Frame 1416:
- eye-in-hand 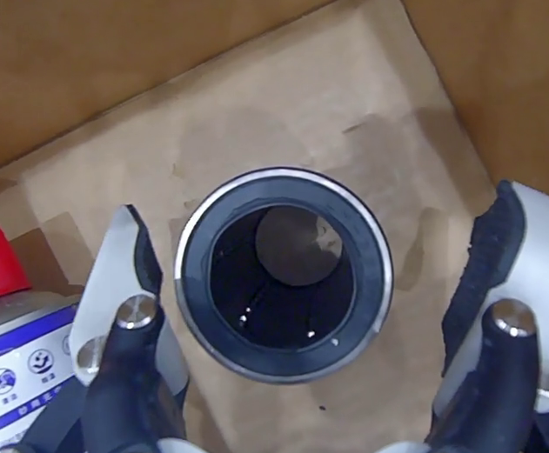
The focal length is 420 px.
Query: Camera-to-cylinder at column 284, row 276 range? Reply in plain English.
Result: The camera sees the cylinder at column 284, row 276 at a depth of 168 mm.
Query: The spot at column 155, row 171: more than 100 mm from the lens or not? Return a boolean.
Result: true
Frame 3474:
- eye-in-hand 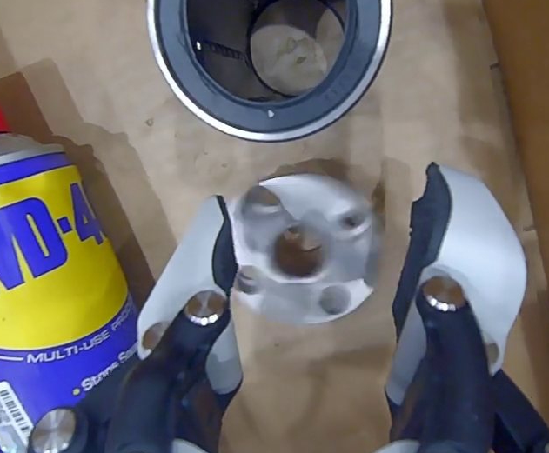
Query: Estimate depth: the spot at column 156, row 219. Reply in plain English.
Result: The z-distance from the camera to the spot at column 156, row 219 is 176 mm.
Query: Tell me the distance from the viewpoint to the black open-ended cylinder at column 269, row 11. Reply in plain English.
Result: The camera depth at the black open-ended cylinder at column 269, row 11 is 144 mm.
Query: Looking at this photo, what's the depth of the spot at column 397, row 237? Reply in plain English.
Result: Along the camera's viewing axis, the spot at column 397, row 237 is 162 mm out.
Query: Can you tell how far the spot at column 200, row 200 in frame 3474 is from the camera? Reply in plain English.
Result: Measured from the camera, the spot at column 200, row 200 in frame 3474 is 171 mm away.
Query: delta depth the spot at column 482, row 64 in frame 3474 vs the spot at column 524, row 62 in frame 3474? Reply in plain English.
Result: Seen from the camera, the spot at column 482, row 64 in frame 3474 lies further off than the spot at column 524, row 62 in frame 3474 by about 22 mm.
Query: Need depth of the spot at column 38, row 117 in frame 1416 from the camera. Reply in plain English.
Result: From the lens, the spot at column 38, row 117 in frame 1416 is about 153 mm away.
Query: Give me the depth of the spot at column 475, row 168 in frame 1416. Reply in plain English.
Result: From the lens, the spot at column 475, row 168 in frame 1416 is about 156 mm away.
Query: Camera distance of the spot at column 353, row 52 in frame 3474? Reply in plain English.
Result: The estimated depth of the spot at column 353, row 52 in frame 3474 from the camera is 83 mm.
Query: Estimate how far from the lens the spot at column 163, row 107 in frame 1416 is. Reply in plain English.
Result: The spot at column 163, row 107 in frame 1416 is at a depth of 172 mm.
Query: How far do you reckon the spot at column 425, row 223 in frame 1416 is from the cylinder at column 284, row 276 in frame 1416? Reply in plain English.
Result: The 3D distance between the spot at column 425, row 223 in frame 1416 and the cylinder at column 284, row 276 in frame 1416 comes to 59 mm.
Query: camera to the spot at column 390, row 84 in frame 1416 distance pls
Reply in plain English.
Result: The camera is separated from the spot at column 390, row 84 in frame 1416 by 158 mm.
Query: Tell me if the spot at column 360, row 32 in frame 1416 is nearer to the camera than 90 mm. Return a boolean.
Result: false
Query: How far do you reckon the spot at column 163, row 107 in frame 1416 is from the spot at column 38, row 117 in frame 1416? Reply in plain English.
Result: Measured in 3D, the distance from the spot at column 163, row 107 in frame 1416 to the spot at column 38, row 117 in frame 1416 is 44 mm.
